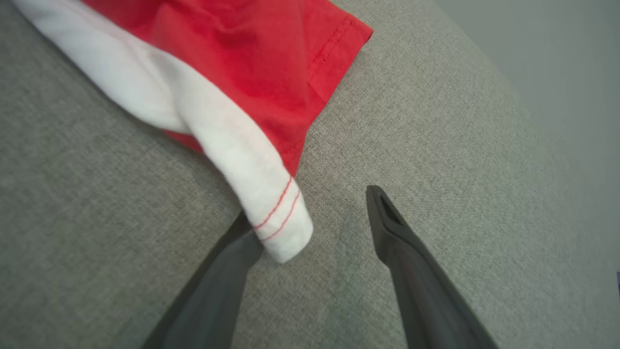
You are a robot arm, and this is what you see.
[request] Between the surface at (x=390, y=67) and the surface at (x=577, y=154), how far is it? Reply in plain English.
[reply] The vector from the surface at (x=577, y=154) to the surface at (x=390, y=67) has a length of 290 millimetres.
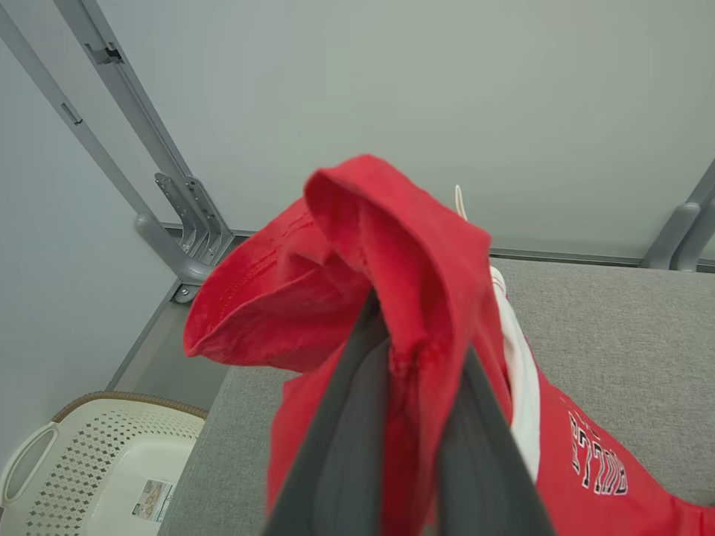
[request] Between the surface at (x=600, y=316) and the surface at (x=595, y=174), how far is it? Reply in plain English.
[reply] The vector from the surface at (x=595, y=174) to the surface at (x=600, y=316) has a length of 341 millimetres.
